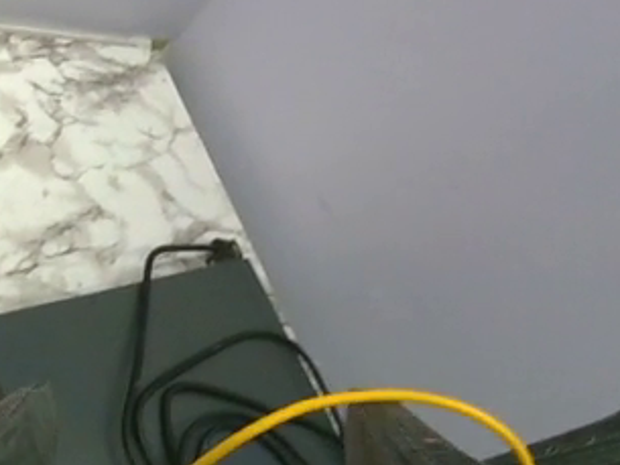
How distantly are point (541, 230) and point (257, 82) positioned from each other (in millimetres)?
333

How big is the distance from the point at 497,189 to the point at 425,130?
8.6 centimetres

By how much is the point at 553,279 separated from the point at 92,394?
1.304 feet

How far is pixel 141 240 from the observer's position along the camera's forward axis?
2.318ft

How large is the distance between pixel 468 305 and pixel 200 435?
29.1 cm

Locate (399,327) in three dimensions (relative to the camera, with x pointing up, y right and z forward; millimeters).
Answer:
(-94, 86, 780)

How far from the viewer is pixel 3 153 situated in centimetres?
64.1

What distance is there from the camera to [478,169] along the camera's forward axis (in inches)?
28.50

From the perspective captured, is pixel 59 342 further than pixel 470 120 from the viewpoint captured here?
No

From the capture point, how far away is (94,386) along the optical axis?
534mm

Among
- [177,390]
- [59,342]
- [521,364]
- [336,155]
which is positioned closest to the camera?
[59,342]

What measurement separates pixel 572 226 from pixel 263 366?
0.925 feet

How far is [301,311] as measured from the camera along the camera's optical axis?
0.842 metres

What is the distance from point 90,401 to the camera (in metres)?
0.527

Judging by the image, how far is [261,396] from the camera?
65.0 cm

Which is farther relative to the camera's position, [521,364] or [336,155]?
[336,155]

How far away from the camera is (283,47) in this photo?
82.7cm

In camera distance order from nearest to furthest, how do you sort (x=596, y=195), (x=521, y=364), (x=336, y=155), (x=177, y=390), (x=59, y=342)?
(x=59, y=342) → (x=177, y=390) → (x=596, y=195) → (x=521, y=364) → (x=336, y=155)

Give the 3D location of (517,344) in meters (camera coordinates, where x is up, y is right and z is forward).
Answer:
(-0.100, 0.183, 0.717)

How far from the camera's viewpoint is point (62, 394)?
1.684 feet

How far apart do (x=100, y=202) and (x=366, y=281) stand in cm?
27.2

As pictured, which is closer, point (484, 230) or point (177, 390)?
point (177, 390)

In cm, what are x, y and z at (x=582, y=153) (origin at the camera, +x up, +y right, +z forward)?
(6.2, 21.9, 67.4)
